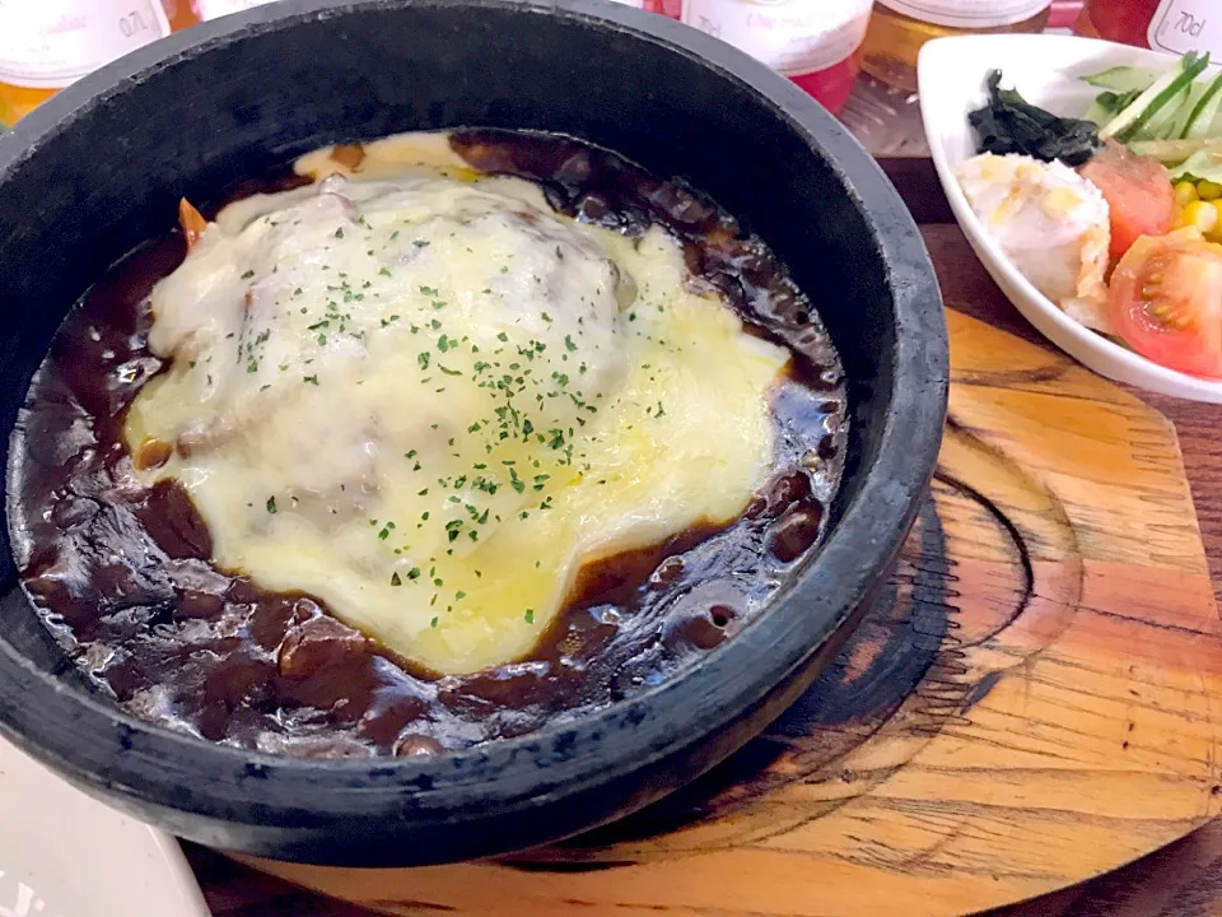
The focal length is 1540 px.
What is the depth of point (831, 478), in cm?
29.8
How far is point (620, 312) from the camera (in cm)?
31.8
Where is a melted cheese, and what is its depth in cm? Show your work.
Location: (448, 403)
Opposite edges: (153, 382), (769, 428)
Apparent size = √((769 − 153)² + (428 − 382)²) = 618 px
True size ≈ 11.9 cm
Distance from the camera = focal length × true size ÷ apparent size = 1540 × 11.9 ÷ 618 = 29.7 cm
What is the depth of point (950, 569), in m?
0.322
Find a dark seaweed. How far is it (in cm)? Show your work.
Location: (1030, 129)
Opposite edges: (971, 112), (1096, 149)
Apparent size = √((1096 − 971)² + (149 − 112)²) = 130 px
True size ≈ 3.4 cm
Distance from the camera = focal length × true size ÷ apparent size = 1540 × 3.4 ÷ 130 = 40.3 cm
